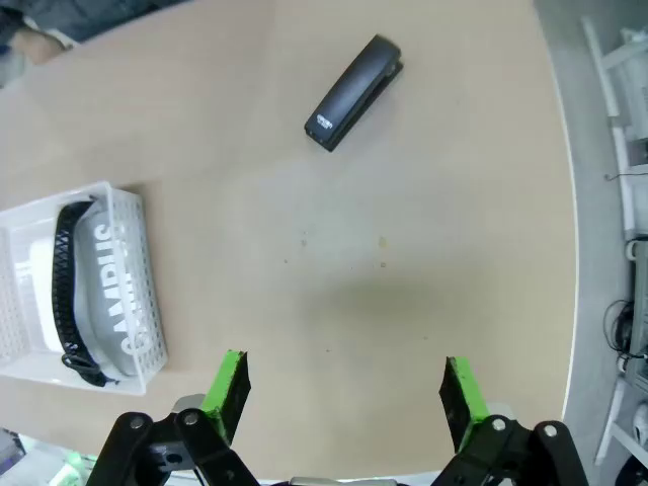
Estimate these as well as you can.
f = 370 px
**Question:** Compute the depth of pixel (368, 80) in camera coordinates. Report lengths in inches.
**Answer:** 11.9

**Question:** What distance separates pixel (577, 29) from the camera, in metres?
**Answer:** 1.049

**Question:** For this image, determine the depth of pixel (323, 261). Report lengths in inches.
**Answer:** 14.3

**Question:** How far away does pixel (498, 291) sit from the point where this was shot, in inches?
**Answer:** 13.9

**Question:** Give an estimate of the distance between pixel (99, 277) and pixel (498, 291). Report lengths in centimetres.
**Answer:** 41.7

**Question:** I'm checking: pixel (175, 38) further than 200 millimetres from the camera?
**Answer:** yes

